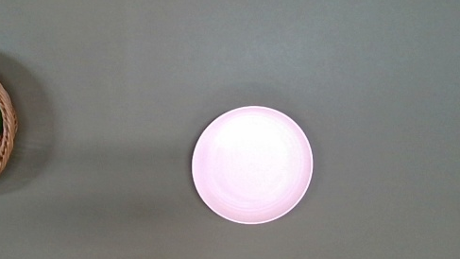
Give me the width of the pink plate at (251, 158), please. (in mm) 199 millimetres
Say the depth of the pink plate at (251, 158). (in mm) 617 millimetres
